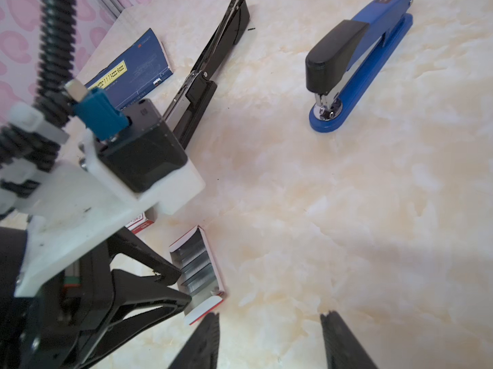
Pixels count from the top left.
Question: Would the test x > width / 2 evaluate to true for the stapler at (347,59)?
Answer: Yes

Question: Would moving the gripper left in the camera's view bring it closer to the stapler at (347,59)?
Answer: No

